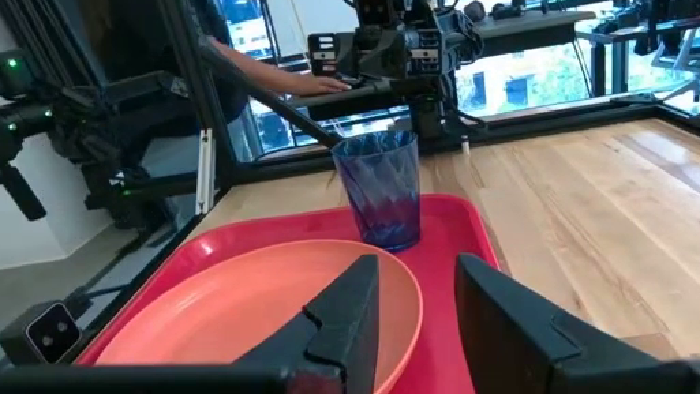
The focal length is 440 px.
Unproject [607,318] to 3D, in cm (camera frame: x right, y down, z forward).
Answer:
(19.5, 9.2, 32.0)

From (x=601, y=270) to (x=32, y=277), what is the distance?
291.2 cm

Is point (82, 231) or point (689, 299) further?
point (82, 231)

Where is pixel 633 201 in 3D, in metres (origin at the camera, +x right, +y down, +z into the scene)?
(0.313, 0.004, 0.466)

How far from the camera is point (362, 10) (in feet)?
1.884

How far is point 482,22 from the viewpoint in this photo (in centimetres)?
127.6

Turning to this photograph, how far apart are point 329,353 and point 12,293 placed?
2.897m

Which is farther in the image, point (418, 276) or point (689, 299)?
point (418, 276)

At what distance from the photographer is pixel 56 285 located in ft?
7.712

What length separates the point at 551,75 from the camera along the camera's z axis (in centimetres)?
291.7

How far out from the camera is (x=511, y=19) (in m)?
1.192

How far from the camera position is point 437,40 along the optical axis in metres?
0.548

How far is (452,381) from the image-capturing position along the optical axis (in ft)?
0.980

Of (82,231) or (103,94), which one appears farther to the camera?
(82,231)

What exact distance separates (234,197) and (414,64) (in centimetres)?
36.8

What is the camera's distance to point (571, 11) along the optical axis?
108.7cm

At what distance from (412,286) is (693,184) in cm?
36.5

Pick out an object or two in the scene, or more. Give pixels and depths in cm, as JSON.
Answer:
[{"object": "plate", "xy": [262, 311], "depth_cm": 41.6}]
